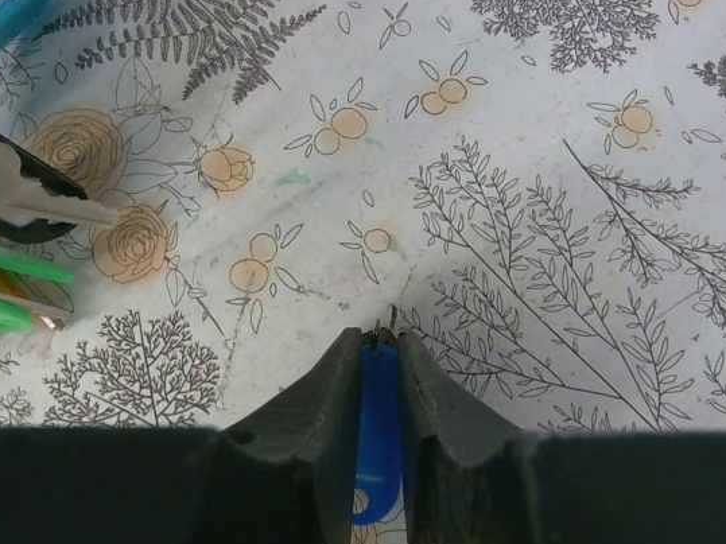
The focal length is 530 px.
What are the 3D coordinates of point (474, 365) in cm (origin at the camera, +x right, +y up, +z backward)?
(3.3, -2.7, -15.2)

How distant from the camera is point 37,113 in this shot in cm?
19.1

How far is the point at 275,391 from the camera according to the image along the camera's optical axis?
0.511ft

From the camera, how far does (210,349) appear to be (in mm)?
161

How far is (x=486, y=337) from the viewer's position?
0.154 metres

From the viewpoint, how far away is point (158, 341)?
0.164m

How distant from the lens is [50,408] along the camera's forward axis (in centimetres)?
16.1

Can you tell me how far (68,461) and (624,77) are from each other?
0.623 ft

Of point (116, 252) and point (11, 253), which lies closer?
point (11, 253)

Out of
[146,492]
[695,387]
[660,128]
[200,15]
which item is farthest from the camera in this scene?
[200,15]

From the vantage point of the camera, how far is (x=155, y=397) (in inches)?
6.26

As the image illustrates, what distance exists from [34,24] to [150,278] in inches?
4.52

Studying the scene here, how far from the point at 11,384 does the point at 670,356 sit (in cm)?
19.8

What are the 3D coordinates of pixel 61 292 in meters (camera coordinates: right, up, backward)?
(-0.097, -0.007, -0.171)

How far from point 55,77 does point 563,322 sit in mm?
195

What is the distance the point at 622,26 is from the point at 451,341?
0.124 m

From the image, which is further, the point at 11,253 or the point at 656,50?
the point at 656,50

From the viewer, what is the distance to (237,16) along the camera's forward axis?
19.4 centimetres

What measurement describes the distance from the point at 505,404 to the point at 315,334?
0.194ft

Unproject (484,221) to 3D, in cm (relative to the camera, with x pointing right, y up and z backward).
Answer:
(3.8, 1.6, -16.3)

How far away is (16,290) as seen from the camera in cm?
15.6

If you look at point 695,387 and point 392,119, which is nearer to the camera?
point 695,387

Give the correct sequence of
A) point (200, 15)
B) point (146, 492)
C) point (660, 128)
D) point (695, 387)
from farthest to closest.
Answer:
point (200, 15) > point (660, 128) > point (695, 387) > point (146, 492)
